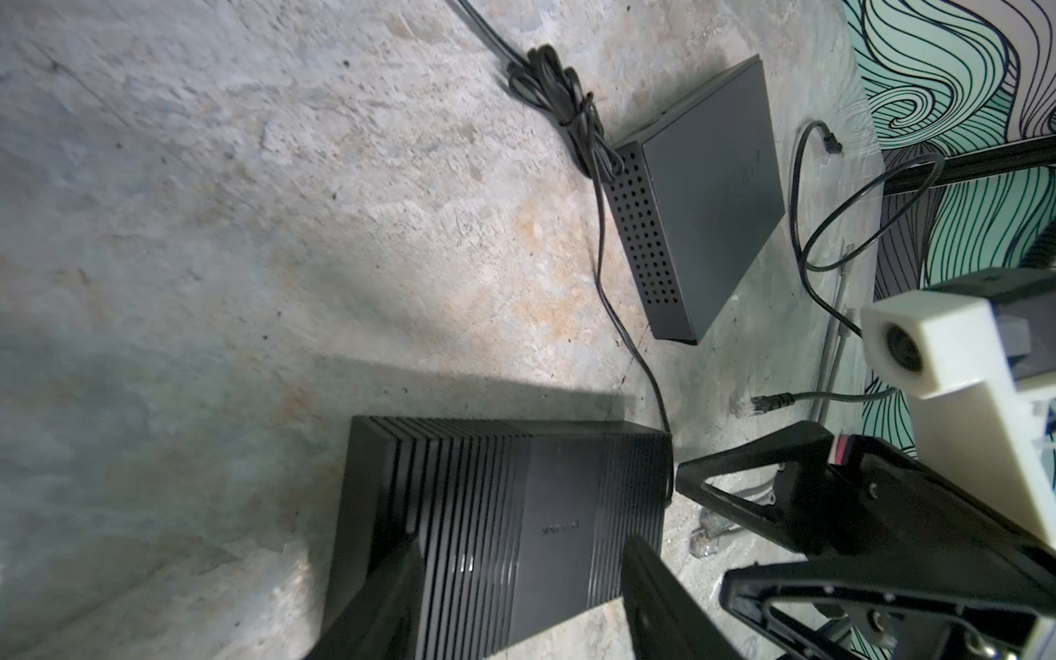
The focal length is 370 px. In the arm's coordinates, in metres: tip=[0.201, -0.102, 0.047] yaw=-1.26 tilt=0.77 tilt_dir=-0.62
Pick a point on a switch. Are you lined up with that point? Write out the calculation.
Switch: pixel (515, 502)
Where the gripper would land, going straight down: (476, 522)
Offset right in the picture ≈ 0.014 m
Offset up in the picture ≈ 0.002 m
Picture right, in the arm's axes = (cos(yaw), sin(yaw)) = (cos(-1.26), sin(-1.26)) = (0.306, -0.952)
Picture up, in the arm's axes = (-sin(yaw), cos(yaw)) = (0.952, 0.306)
Move = offset right · picture right + offset up · picture up = 0.014 · (0.306, -0.952) + 0.002 · (0.952, 0.306) = (0.006, -0.013) m
Goal = tip + move = (0.201, -0.102) + (0.006, -0.013) = (0.207, -0.115) m
Length of the move = √(0.006² + (-0.013)²) = 0.014 m
Lined up (within 0.02 m)? 0.014 < 0.02, so yes
